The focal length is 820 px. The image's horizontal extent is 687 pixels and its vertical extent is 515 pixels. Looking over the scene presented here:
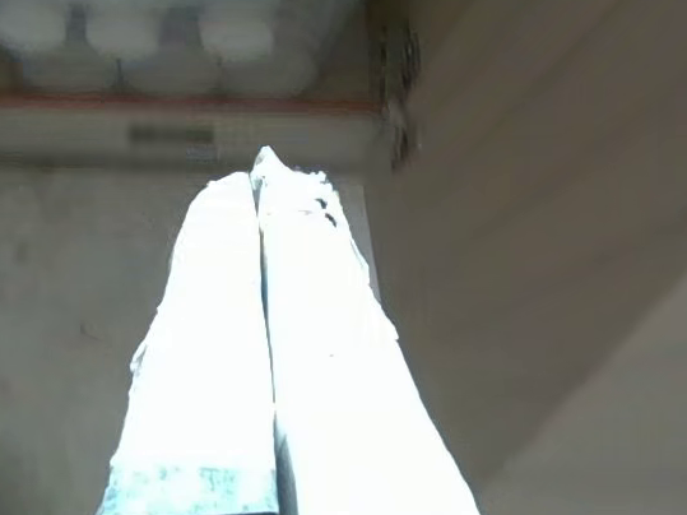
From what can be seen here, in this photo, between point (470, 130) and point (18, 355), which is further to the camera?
point (18, 355)

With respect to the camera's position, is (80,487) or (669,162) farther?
(80,487)

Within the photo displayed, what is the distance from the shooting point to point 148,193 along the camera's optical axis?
732mm

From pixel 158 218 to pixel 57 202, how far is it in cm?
9.3

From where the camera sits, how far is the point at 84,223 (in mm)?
713

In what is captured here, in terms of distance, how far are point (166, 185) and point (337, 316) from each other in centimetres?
66.1

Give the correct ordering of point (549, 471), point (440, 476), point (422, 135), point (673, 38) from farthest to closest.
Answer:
point (422, 135) > point (549, 471) > point (673, 38) > point (440, 476)

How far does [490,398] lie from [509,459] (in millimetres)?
37

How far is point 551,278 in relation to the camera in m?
0.425

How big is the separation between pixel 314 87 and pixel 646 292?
383mm

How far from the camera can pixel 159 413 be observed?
0.279 ft

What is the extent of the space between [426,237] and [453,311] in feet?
0.195

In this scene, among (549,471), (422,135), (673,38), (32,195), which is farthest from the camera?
(32,195)

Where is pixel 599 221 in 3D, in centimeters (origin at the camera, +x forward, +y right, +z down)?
(37.9, 10.7, -1.6)

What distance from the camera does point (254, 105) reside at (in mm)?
652

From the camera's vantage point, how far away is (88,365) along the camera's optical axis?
2.236 feet

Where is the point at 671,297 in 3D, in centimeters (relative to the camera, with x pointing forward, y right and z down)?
(34.1, 12.2, 1.5)

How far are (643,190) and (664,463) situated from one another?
10.9 cm

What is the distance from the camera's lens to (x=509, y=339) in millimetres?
476

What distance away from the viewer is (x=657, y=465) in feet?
1.185

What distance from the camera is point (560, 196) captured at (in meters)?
0.409

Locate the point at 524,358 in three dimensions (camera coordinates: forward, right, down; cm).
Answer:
(46.2, 9.2, 5.3)

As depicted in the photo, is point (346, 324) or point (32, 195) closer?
point (346, 324)
